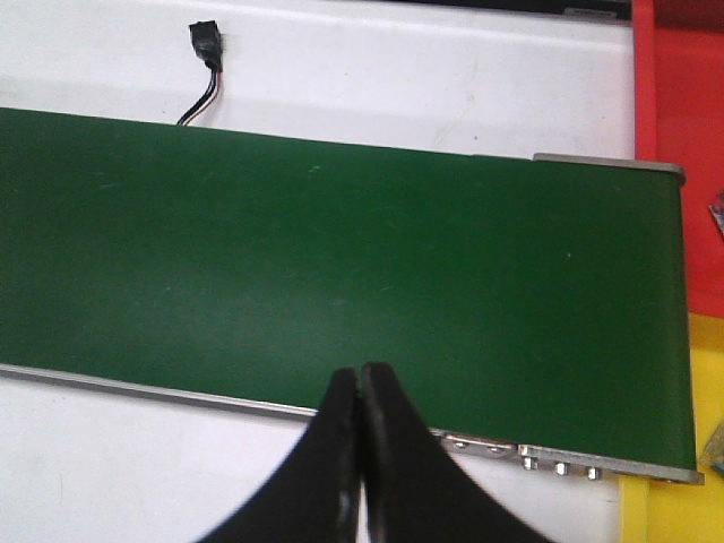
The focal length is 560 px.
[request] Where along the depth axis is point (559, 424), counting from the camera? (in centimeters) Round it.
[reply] Roughly 25 cm.
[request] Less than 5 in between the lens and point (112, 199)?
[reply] no
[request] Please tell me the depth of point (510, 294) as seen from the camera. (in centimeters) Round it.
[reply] Depth: 28 cm.
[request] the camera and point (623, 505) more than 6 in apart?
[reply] yes
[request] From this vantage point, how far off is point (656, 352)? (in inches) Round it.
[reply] The camera is 10 in from point (656, 352).
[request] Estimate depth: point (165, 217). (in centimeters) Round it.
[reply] It's 31 cm away.
